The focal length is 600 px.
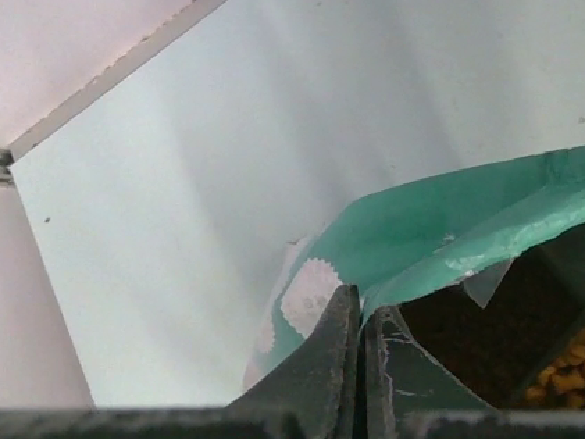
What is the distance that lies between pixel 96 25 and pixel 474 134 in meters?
0.354

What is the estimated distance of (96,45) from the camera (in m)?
0.591

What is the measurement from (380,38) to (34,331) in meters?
0.459

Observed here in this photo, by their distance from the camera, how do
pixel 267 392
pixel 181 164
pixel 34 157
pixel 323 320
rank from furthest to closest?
pixel 34 157 → pixel 181 164 → pixel 323 320 → pixel 267 392

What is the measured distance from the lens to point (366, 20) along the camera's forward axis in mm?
483

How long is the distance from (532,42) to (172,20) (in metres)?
0.335

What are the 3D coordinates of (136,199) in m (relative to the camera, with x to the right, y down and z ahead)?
(-0.146, -0.019, 0.598)

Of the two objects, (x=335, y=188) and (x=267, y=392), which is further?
(x=335, y=188)

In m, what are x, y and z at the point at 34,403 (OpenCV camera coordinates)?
(-0.249, 0.180, 0.618)

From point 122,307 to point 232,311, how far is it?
0.126 metres

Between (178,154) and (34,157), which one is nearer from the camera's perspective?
(178,154)

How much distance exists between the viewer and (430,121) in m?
0.456

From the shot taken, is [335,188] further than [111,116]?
No

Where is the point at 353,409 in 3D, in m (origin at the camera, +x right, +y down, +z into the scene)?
(0.008, 0.024, 0.075)

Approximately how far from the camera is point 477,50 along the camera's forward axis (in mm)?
438

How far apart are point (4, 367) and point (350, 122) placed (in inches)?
16.21

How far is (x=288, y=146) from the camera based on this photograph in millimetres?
517

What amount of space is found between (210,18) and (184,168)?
139mm

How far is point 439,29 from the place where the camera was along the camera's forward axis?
1.487 feet

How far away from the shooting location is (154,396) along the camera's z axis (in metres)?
0.587

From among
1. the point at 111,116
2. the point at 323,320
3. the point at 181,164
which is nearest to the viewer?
the point at 323,320

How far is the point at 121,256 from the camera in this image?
607 mm

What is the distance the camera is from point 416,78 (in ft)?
1.516
